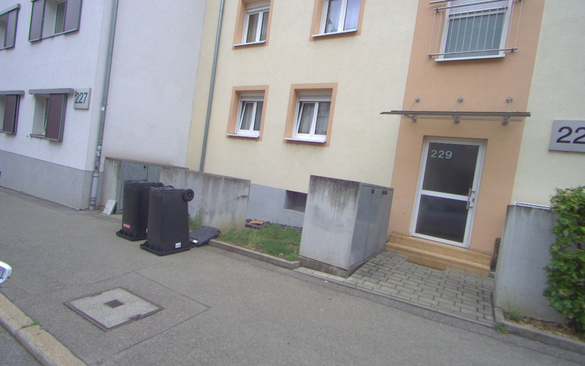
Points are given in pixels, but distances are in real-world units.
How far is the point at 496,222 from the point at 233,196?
5.10 meters

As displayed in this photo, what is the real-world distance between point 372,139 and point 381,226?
85.8 inches

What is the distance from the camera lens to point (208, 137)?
956 cm

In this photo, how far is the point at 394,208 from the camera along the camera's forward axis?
6574mm

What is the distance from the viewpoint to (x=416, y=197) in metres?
6.45

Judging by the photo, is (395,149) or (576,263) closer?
(576,263)

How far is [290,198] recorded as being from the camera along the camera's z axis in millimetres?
8203

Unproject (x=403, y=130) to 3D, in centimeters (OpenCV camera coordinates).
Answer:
(238, -125, 651)

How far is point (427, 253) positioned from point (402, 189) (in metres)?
1.37

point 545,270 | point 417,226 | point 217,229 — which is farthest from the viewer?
point 417,226

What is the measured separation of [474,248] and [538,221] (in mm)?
2475

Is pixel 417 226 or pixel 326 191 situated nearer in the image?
pixel 326 191

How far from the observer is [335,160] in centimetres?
732

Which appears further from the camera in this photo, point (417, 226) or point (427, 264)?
point (417, 226)

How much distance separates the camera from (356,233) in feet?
14.2

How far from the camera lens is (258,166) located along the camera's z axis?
8.51 m

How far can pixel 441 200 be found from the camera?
20.5ft

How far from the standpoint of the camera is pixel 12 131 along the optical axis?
988 centimetres

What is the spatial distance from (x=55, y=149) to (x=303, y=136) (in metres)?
6.95

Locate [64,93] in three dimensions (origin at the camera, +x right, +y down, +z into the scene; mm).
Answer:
(-6090, -2491, 7972)

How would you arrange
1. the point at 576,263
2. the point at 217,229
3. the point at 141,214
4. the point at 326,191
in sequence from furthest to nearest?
the point at 217,229 → the point at 141,214 → the point at 326,191 → the point at 576,263

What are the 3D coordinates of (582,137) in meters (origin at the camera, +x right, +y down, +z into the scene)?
(4.76, -0.85, 4.96)

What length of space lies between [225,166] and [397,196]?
16.9 ft
